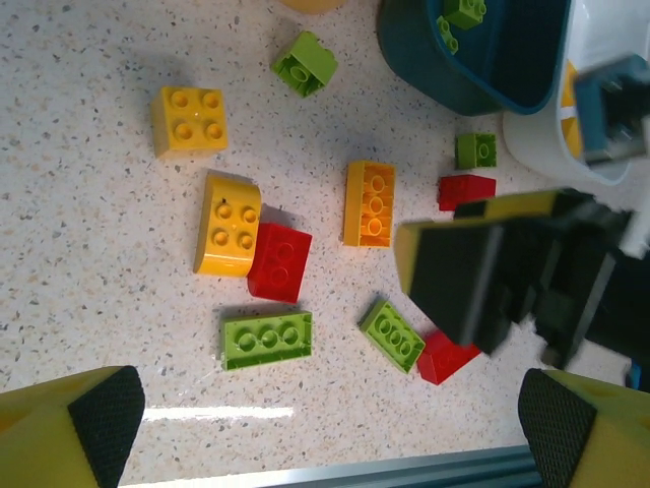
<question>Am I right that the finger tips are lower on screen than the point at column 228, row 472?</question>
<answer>no</answer>
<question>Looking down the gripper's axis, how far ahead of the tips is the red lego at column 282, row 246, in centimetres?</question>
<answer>16.0 centimetres</answer>
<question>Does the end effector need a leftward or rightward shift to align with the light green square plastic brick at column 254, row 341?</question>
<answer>left</answer>
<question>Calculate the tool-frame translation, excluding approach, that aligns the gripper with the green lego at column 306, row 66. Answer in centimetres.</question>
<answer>left 1.7 centimetres / up 5.9 centimetres</answer>
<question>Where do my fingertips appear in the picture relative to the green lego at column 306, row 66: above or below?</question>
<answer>below</answer>
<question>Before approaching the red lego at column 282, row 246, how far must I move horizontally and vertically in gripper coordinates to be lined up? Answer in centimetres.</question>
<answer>left 3.2 centimetres / down 4.6 centimetres</answer>
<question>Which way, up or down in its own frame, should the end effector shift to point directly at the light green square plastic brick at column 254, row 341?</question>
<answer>down</answer>
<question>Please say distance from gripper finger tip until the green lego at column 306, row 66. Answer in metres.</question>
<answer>0.213 metres</answer>
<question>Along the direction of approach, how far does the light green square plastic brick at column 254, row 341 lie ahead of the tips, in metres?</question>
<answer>0.135 metres</answer>
